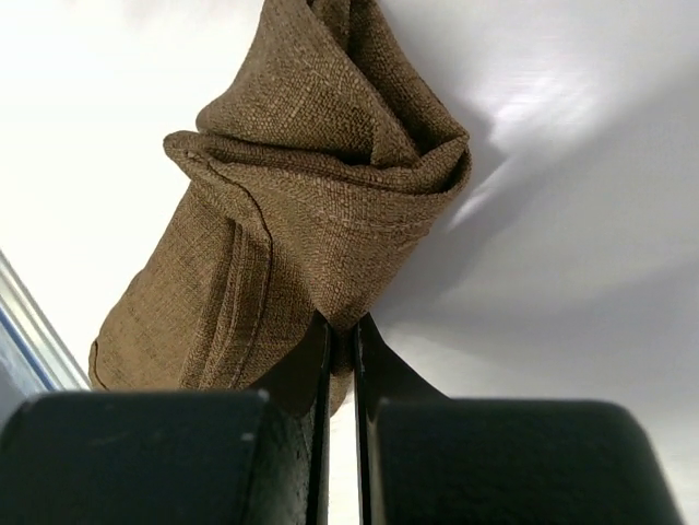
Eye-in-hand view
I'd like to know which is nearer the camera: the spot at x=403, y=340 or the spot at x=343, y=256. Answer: The spot at x=343, y=256
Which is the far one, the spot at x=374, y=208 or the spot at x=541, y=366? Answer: The spot at x=541, y=366
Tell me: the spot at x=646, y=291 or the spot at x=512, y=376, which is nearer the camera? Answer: The spot at x=646, y=291
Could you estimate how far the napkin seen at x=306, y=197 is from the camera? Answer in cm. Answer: 11.0cm
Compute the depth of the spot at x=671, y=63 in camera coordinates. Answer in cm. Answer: 8.7cm
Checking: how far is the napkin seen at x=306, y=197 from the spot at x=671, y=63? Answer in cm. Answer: 8.4cm
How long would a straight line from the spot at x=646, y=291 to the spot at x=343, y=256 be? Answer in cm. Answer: 7.5cm
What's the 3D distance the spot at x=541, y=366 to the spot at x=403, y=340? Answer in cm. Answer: 4.5cm
